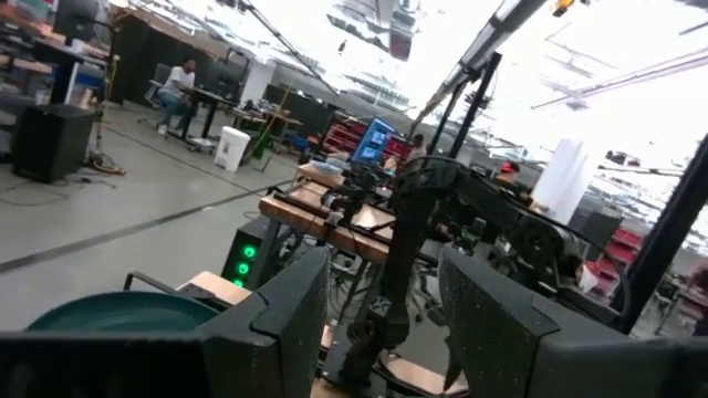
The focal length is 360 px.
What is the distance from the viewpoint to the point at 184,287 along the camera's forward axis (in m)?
0.748

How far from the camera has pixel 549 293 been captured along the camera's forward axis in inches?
16.94

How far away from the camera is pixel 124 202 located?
3056mm

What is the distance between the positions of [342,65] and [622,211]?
4.345 metres

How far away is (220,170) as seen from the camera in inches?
198.61

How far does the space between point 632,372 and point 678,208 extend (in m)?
0.714

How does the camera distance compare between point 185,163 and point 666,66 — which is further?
point 185,163

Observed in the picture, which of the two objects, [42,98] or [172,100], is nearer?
[42,98]

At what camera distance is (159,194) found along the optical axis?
3514 millimetres

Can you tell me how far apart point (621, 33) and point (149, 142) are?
18.279 feet

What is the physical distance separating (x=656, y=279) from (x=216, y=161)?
536.5 centimetres

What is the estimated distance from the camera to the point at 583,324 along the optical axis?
0.062 meters

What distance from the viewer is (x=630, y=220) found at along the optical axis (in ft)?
15.658

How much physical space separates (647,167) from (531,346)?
576.5 cm

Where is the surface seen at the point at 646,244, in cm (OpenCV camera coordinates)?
(48.5, 7.2, 59.1)

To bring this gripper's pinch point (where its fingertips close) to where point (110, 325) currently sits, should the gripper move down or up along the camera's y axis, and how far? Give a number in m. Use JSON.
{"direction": "down", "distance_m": 0.103}

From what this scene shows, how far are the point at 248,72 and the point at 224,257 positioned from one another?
352.5 cm

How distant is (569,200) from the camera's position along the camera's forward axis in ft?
14.581

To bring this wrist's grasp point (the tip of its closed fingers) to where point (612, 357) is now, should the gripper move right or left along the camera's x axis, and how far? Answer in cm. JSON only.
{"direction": "right", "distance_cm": 2.2}

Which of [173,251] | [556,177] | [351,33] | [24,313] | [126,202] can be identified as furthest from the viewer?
[351,33]

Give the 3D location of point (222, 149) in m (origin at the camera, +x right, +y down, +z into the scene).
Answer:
(-1.932, -0.754, 5.177)

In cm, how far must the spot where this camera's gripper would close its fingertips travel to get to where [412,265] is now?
54.9

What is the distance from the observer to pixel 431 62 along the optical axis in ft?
16.129

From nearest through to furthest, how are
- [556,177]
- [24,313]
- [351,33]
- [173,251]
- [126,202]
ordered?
[24,313], [173,251], [126,202], [556,177], [351,33]

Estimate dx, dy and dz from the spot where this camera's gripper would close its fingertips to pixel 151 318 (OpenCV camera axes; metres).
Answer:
(-0.227, 0.105, 0.265)

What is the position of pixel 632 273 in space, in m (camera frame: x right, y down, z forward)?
(0.467, 0.122, 0.599)

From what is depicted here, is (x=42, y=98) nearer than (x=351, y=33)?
Yes
